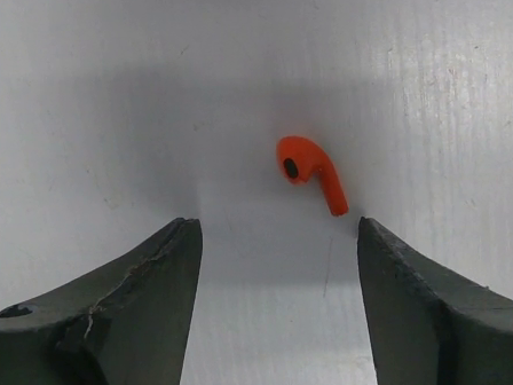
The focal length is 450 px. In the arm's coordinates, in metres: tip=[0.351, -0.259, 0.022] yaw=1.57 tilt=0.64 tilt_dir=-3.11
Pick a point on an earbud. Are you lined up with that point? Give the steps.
Earbud: at (302, 159)
Spot straight below the gripper: (277, 224)
Offset right in the image ≈ 0.008 m
Offset up in the image ≈ 0.023 m
Image right, in the arm's axes = (cos(yaw), sin(yaw)) = (cos(1.57), sin(1.57)) = (0.001, 1.000)
Image up, in the arm's axes = (-sin(yaw), cos(yaw)) = (-1.000, 0.001)
Move = offset right × image right + offset up × image up = 0.008 × (0.001, 1.000) + 0.023 × (-1.000, 0.001) = (-0.023, 0.008) m
Goal = tip + move = (0.351, -0.259) + (-0.023, 0.008) = (0.328, -0.251) m
Distance to move = √((-0.023)² + 0.008²) = 0.024 m
Lined up (within 0.02 m)? 0.024 ≥ 0.02, so no
